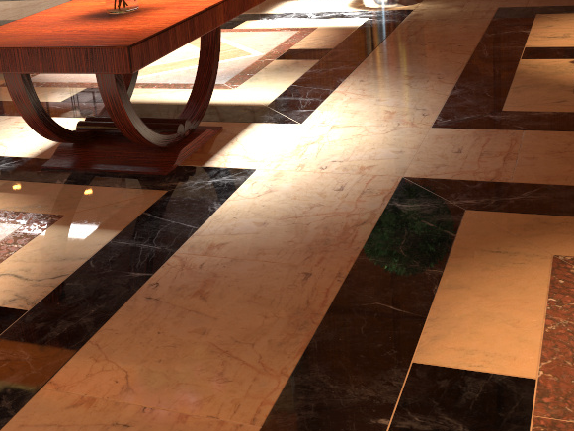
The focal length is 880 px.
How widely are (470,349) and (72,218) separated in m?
1.35

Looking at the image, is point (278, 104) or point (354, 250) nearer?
point (354, 250)

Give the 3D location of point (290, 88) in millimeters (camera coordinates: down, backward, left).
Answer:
(-573, -3936, -19)

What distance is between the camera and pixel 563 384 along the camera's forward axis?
5.87ft

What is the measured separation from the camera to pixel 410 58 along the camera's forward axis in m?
4.26

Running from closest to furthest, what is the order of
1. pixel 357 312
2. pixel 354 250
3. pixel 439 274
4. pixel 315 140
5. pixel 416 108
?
pixel 357 312
pixel 439 274
pixel 354 250
pixel 315 140
pixel 416 108

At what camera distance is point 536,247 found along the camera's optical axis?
2327mm

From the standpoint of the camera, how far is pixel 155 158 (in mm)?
3112

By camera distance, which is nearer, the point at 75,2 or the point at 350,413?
the point at 350,413

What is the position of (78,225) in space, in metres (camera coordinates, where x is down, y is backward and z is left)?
(0.03, -2.66, 0.64)

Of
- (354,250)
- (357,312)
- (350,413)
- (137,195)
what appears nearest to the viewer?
(350,413)

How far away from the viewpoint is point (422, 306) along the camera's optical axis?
2.09 m

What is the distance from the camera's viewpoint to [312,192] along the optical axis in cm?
278

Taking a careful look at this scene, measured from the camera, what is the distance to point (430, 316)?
80.6 inches

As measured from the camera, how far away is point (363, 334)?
78.6 inches

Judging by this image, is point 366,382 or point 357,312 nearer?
point 366,382

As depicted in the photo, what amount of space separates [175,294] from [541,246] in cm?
95

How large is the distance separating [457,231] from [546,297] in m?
0.40

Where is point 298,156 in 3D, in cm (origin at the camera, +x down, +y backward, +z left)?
(-21, -309, -4)

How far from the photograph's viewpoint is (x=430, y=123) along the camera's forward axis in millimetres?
3326

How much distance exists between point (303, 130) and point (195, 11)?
2.21 ft

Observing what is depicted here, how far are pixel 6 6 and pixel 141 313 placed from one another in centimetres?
566

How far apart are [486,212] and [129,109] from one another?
116cm
